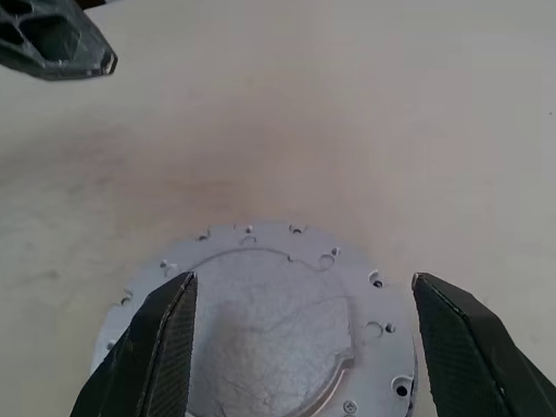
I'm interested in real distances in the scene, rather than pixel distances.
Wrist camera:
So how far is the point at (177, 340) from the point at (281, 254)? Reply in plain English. Roughly 5.3cm in a straight line.
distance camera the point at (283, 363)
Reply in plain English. I'd estimate 10.7cm.
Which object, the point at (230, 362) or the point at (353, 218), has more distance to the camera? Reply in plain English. The point at (353, 218), I'd say.
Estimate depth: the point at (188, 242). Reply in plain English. It's 13.7cm away.
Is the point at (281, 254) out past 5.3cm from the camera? yes
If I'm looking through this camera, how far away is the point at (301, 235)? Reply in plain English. I'd say 13.6cm.
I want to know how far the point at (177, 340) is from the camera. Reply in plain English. That's 8.1cm.
